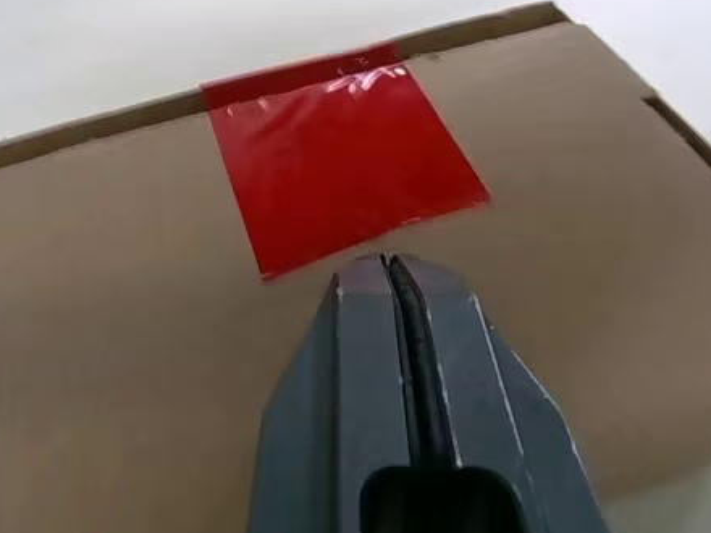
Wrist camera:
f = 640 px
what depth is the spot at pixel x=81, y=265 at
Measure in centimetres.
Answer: It's roughly 11.4 cm from the lens.
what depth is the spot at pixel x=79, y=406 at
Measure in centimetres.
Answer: It's roughly 9.8 cm from the lens.
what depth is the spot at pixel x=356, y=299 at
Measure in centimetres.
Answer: It's roughly 7.5 cm from the lens.
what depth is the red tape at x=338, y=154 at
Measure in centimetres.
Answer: It's roughly 13.0 cm from the lens.
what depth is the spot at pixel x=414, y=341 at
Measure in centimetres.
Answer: It's roughly 7.2 cm from the lens.
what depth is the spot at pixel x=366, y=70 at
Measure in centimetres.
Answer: It's roughly 14.6 cm from the lens.
